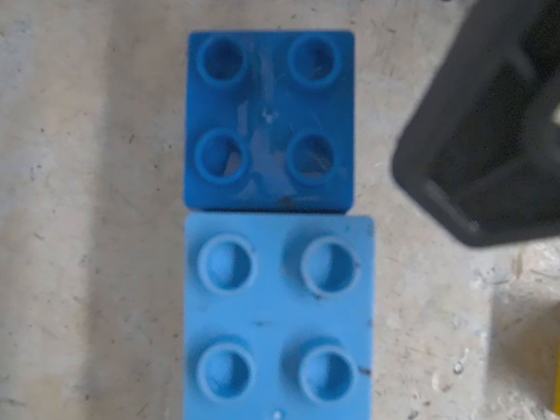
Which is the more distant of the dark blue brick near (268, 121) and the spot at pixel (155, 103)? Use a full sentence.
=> Between the spot at pixel (155, 103) and the dark blue brick near (268, 121), the one that lies farther from the camera is the spot at pixel (155, 103).
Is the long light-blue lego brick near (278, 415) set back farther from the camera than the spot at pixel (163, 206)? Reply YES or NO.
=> NO.
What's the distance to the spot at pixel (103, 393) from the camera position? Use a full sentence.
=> The depth of the spot at pixel (103, 393) is 5.4 inches.
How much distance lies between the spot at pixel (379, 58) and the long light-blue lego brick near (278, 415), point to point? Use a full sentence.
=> Between the spot at pixel (379, 58) and the long light-blue lego brick near (278, 415), the distance is 4.1 inches.
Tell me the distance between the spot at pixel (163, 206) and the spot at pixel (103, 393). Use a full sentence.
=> Between the spot at pixel (163, 206) and the spot at pixel (103, 393), the distance is 2.2 inches.
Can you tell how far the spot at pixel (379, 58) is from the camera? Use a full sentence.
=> The estimated depth of the spot at pixel (379, 58) from the camera is 5.6 inches.
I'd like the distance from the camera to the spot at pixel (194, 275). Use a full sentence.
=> Looking through the camera, the spot at pixel (194, 275) is about 2.9 inches away.
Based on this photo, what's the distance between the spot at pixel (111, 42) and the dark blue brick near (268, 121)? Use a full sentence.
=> From the spot at pixel (111, 42) to the dark blue brick near (268, 121) it is 3.5 inches.
